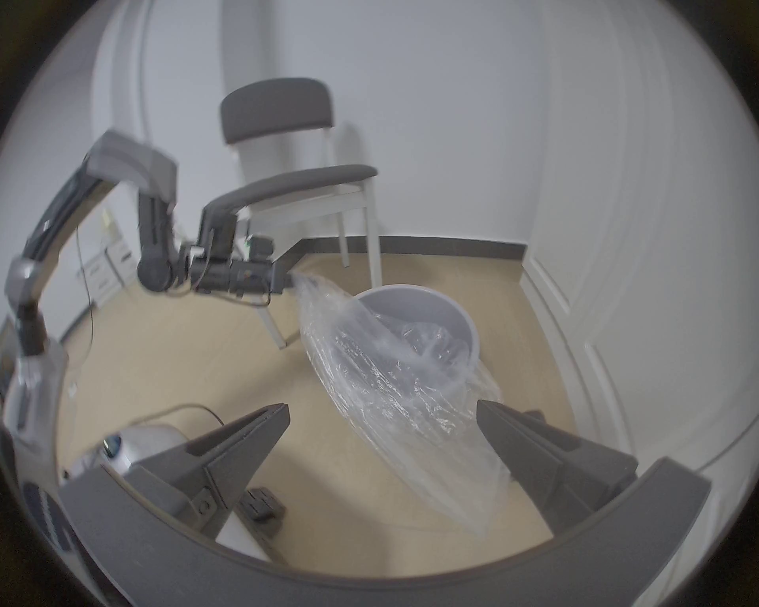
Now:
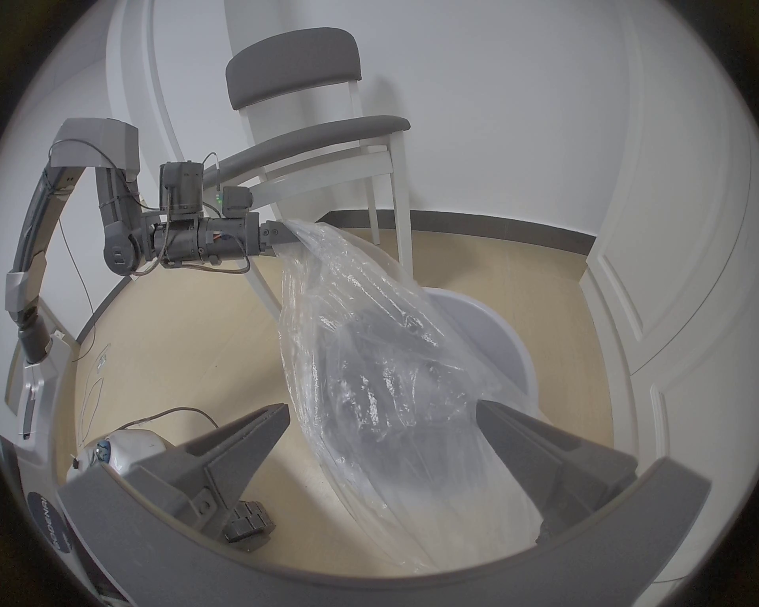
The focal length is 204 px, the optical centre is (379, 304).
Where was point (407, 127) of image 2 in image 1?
[375, 173]
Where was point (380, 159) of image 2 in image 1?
[355, 197]
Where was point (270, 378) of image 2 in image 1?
[264, 383]
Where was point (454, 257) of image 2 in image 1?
[414, 273]
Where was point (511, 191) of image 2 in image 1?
[457, 216]
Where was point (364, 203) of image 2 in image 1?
[334, 231]
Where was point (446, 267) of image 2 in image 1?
[408, 281]
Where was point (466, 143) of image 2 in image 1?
[419, 179]
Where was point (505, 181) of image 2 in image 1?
[452, 208]
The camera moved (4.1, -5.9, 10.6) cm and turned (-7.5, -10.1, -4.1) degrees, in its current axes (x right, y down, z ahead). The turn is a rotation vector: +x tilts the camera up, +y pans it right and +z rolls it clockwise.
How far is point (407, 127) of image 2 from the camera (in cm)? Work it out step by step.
In image 1: (375, 173)
Lens distortion: too large to triangulate
Depth ≈ 26.3 cm
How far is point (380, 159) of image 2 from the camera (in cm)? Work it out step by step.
In image 1: (355, 197)
Lens distortion: too large to triangulate
Depth ≈ 29.9 cm
